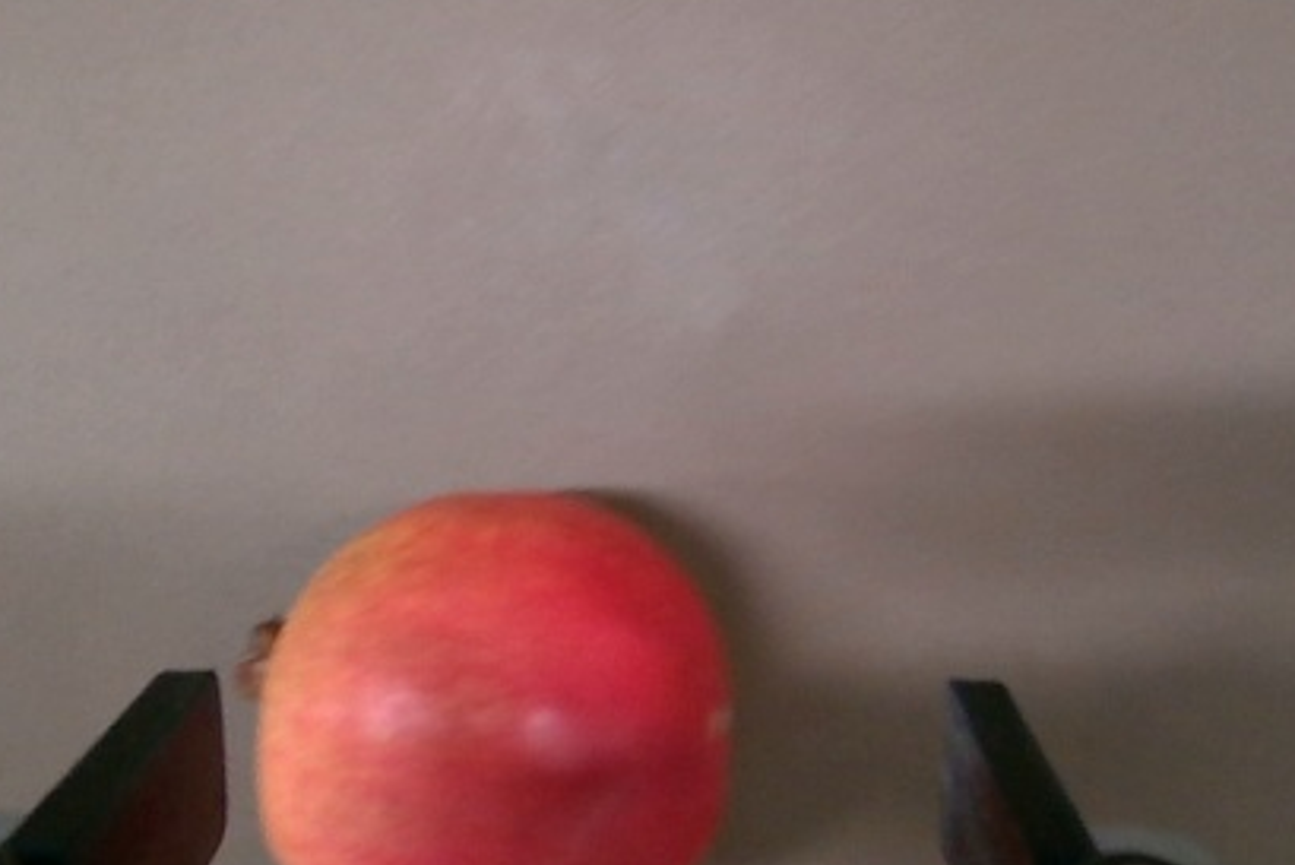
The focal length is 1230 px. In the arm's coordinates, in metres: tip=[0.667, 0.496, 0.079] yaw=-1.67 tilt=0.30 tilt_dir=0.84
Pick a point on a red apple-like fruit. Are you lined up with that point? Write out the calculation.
Red apple-like fruit: at (492, 733)
Spot straight below the gripper: (633, 666)
Error right in the picture ≈ -0.018 m
Error up in the picture ≈ -0.008 m
Picture right, in the arm's axes = (cos(yaw), sin(yaw)) = (cos(-1.67), sin(-1.67)) = (-0.099, -0.995)
Picture up, in the arm's axes = (-sin(yaw), cos(yaw)) = (0.995, -0.099)
Move = error right · picture right + error up · picture up = -0.018 · (-0.099, -0.995) + (-0.008) · (0.995, -0.099) = (-0.006, 0.019) m
Goal = tip + move = (0.667, 0.496) + (-0.006, 0.019) = (0.661, 0.515) m
Distance to move = √((-0.006)² + 0.019²) = 0.01992 m
Lined up (within 0.02 m)? 0.01992 < 0.02, so yes
